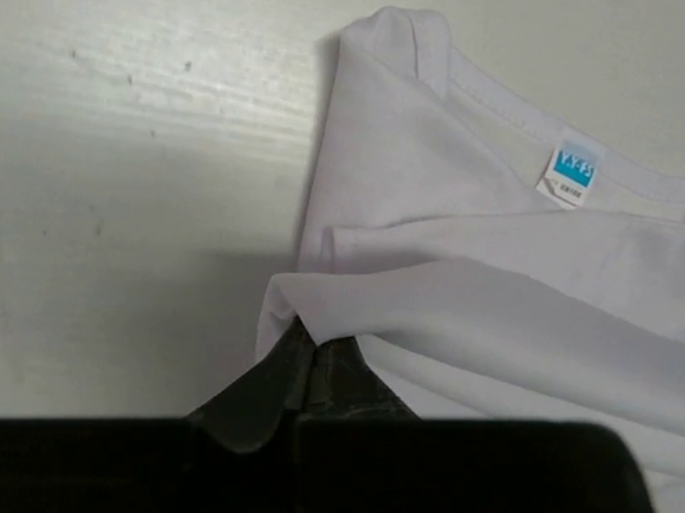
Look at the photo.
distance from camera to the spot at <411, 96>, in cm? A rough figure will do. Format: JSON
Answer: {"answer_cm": 21}
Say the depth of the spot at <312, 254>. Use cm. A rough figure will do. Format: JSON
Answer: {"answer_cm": 21}
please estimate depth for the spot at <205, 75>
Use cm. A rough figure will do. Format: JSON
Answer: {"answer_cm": 20}
